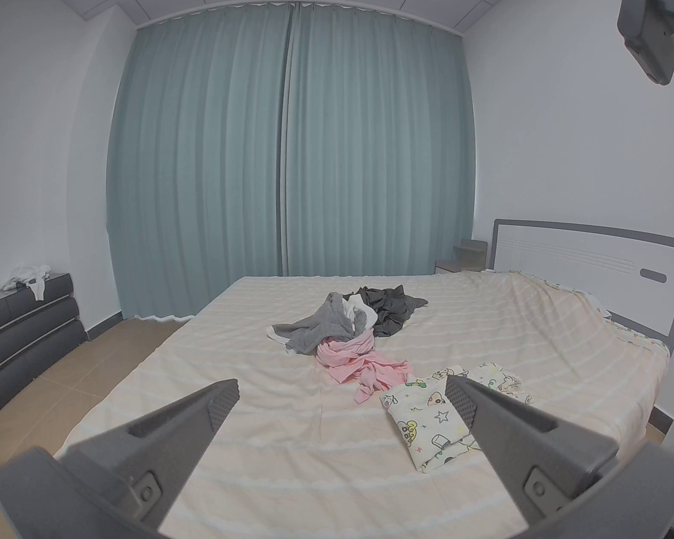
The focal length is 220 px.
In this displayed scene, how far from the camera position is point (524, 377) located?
431 millimetres

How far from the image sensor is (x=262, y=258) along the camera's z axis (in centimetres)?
165.3

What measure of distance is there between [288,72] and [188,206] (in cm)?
131.3

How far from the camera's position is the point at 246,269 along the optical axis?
164.9cm

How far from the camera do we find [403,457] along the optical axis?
0.28 meters

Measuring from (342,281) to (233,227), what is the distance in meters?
0.93

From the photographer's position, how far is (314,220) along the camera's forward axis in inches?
65.13

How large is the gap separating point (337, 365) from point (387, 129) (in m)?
1.78

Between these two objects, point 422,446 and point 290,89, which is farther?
point 290,89

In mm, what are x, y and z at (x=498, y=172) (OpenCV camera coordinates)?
(1352, -820, 1497)

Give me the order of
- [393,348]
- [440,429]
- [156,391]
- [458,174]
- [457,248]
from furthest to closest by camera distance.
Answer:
[457,248] > [458,174] > [393,348] > [156,391] > [440,429]

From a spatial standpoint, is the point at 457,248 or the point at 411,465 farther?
the point at 457,248

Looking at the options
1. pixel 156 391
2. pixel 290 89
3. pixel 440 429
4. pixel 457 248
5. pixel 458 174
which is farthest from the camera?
pixel 457 248

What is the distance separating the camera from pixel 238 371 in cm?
51.0

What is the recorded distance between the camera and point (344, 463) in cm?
28.1

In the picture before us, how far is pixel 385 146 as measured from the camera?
160.2cm

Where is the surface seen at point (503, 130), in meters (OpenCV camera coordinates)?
(1.366, -1.152, 1.356)

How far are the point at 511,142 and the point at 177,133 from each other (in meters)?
2.65

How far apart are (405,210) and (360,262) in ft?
1.86

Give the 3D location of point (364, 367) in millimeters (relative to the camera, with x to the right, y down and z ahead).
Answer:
(64, 232, 494)

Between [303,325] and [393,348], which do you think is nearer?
[393,348]

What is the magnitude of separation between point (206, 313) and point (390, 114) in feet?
6.24

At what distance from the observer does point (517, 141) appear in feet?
4.07
